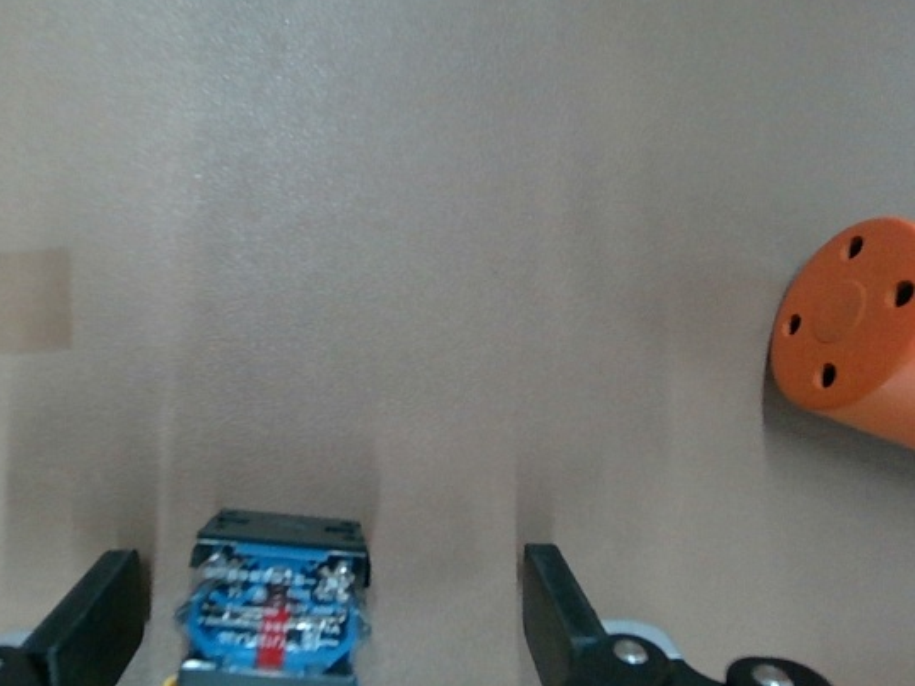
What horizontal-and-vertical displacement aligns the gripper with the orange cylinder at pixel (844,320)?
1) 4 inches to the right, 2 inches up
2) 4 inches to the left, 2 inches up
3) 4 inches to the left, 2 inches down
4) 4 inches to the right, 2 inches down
1)
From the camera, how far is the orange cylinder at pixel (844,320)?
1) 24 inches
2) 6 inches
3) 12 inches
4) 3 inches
2)
